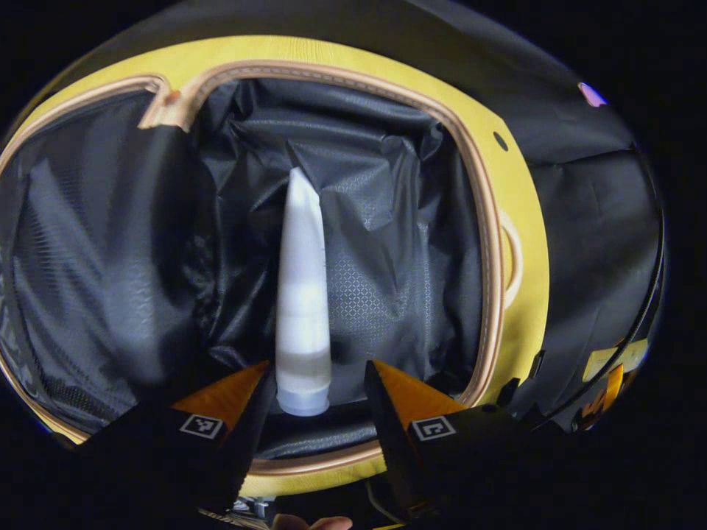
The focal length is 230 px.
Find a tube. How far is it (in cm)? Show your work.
Position in the image: (302, 295)
Opposite edges: (277, 292), (327, 292)
Apparent size = 327 − 277 = 50 px
True size ≈ 2.9 cm
Distance from the camera = focal length × true size ÷ apparent size = 230 × 2.9 ÷ 50 = 13.3 cm
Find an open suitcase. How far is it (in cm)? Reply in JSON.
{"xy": [498, 244], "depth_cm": 14.6}
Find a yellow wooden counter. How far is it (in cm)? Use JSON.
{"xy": [523, 220], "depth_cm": 31.8}
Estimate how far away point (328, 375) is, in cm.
12.4
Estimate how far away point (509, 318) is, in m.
0.290
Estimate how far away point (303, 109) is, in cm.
14.2
